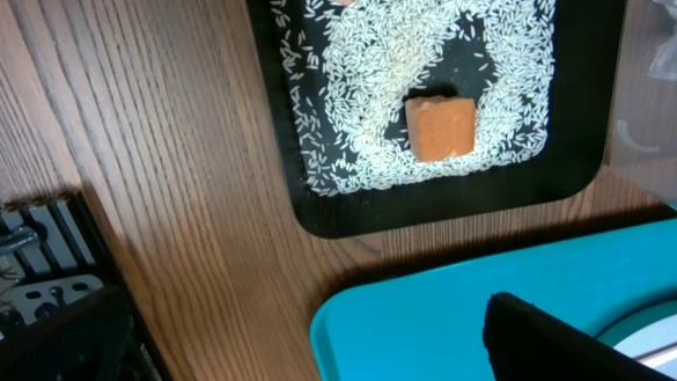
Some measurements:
Question: Compute the depth of the black tray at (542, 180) in camera coordinates. A rough figure will do.
Answer: 262 mm

Question: Check: the black tray lies to the left of the end effector?
Answer: no

